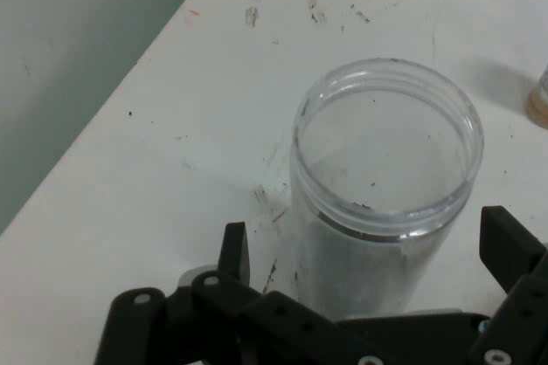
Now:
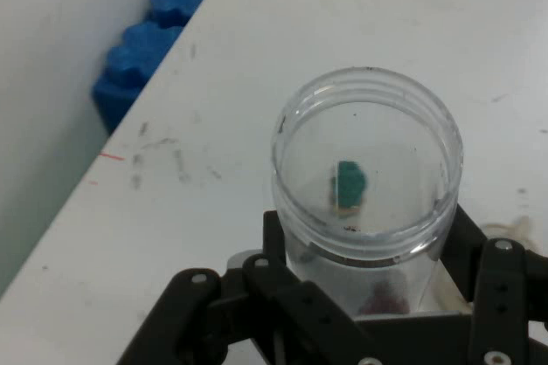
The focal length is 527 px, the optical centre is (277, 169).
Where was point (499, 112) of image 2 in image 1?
out of view
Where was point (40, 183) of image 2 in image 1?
[120, 28]
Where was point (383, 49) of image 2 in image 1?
out of view
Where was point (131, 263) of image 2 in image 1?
[244, 120]
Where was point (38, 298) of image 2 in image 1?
[117, 151]
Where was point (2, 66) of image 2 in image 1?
out of view
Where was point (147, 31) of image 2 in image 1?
out of view
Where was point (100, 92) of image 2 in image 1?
out of view
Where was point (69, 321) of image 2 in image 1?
[159, 186]
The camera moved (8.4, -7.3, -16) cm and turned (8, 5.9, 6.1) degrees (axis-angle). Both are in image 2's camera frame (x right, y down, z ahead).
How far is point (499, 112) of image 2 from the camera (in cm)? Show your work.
Match in image 1: out of view, so can't triangulate
Depth ≈ 65.6 cm
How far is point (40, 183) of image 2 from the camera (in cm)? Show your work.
Match in image 1: (120, 28)
Lens distortion: small
With the camera's turn undone = (120, 28) rotated by (-8, -5.9, -6.1) degrees = (53, 121)
Shift in y = 121 − 183 = -62 px
Pixels from centre = 121 − 169 = -48 px
Depth = (focal length × move down − pixels from centre × move ahead) / shift = (527 × (-7.3) − (-48) × (-16)) / (-62) = (-3847.1 − 768) / (-62) = -4615.1 / (-62) = 74.4 cm
